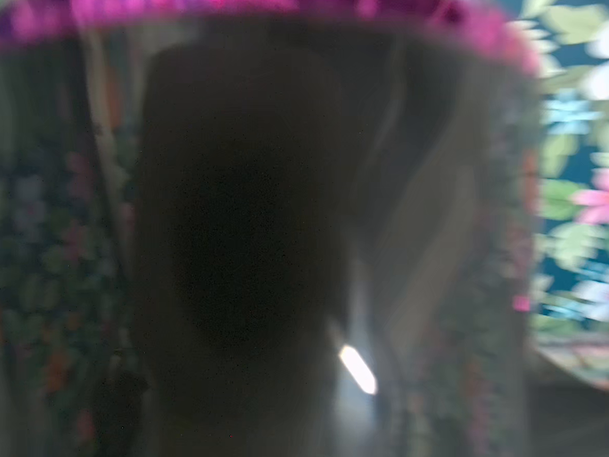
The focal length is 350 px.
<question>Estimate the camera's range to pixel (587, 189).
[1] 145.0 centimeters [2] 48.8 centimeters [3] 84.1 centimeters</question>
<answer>[2] 48.8 centimeters</answer>
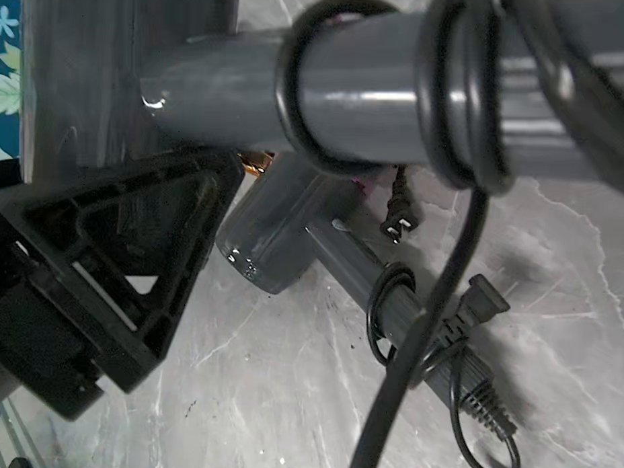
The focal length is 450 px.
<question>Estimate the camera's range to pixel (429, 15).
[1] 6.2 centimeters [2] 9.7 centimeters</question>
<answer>[2] 9.7 centimeters</answer>
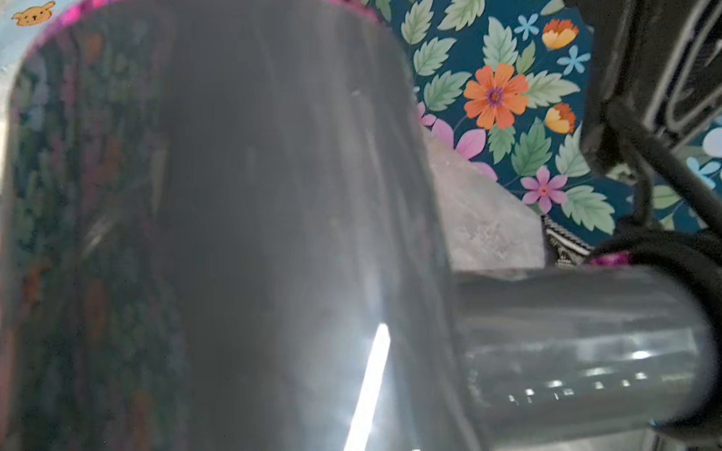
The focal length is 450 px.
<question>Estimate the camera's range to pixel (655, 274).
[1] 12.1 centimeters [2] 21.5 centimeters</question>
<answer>[1] 12.1 centimeters</answer>
